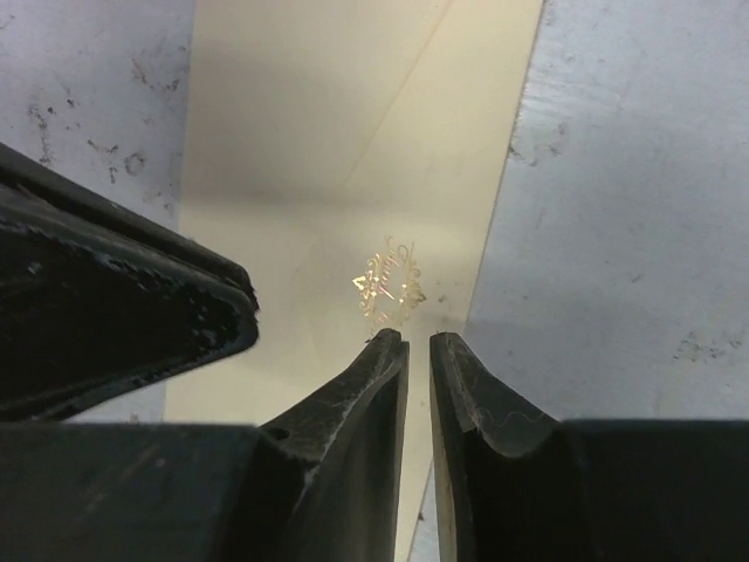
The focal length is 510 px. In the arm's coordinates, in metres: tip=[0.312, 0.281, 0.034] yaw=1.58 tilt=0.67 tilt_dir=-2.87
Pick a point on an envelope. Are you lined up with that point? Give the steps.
Envelope: pixel (356, 93)
Spot straight below the gripper: (433, 316)
Offset right in the image ≈ -0.025 m
Offset up in the image ≈ 0.073 m
Image right, in the arm's axes = (cos(yaw), sin(yaw)) = (cos(1.58), sin(1.58)) = (-0.009, 1.000)
Image up, in the arm's axes = (-sin(yaw), cos(yaw)) = (-1.000, -0.009)
Move = offset right × image right + offset up × image up = -0.025 × (-0.009, 1.000) + 0.073 × (-1.000, -0.009) = (-0.073, -0.026) m
Goal = tip + move = (0.312, 0.281) + (-0.073, -0.026) = (0.239, 0.255) m
Length of the move = √((-0.073)² + (-0.026)²) = 0.077 m
Lined up (within 0.02 m)? 0.077 ≥ 0.02, so no
